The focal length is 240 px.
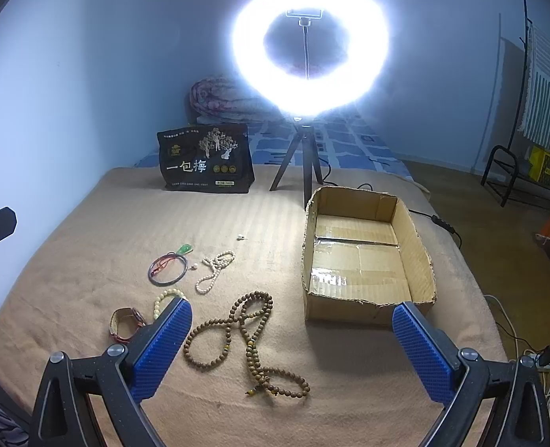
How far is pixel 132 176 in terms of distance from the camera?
26.09 inches

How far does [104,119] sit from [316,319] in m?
0.854

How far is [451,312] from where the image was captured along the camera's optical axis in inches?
11.21

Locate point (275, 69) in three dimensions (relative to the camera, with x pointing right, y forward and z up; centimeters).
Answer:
(-0.3, 40.9, 30.3)

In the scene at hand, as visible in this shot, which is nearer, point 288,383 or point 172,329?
point 172,329

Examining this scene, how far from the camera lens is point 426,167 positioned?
163.7 cm

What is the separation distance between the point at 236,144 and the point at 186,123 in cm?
87.2

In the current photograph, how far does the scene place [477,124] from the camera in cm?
136.9

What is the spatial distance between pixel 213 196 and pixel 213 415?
46.0cm

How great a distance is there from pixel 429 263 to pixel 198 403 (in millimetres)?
343

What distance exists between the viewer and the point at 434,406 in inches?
7.01

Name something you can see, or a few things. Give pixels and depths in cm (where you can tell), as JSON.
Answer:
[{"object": "open cardboard box", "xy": [367, 259], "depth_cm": 37.8}, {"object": "long brown bead necklace", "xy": [248, 339]}]

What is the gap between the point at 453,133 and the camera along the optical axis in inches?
58.59

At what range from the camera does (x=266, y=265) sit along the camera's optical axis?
0.382 meters

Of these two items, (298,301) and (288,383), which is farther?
(298,301)

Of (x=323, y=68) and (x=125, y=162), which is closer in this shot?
(x=323, y=68)

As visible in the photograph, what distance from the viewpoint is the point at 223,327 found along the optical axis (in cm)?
29.2

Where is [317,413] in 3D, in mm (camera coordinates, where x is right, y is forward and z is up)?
(42, 200, -203)
